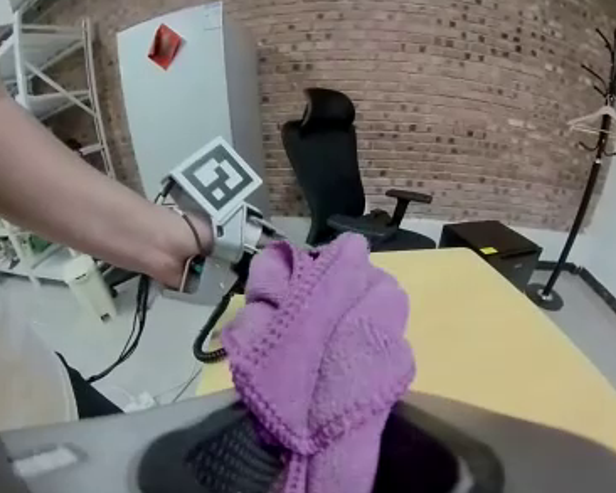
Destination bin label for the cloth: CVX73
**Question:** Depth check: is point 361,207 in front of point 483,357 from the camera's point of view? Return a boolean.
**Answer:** false

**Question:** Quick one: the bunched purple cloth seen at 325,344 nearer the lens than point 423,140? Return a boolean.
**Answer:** true

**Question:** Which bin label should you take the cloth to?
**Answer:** The cloth should go to the bin labelled CVX73.

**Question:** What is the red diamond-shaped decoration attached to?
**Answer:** The tall pale cabinet

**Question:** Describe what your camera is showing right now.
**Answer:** A gripper holds a bunched purple cloth near a yellow tabletop, with a person's arm and another device bearing a square black-and-white marker on the left, and a black office chair behind.

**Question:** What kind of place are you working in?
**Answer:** It looks like an office or lab room with a brick-patterned wall.

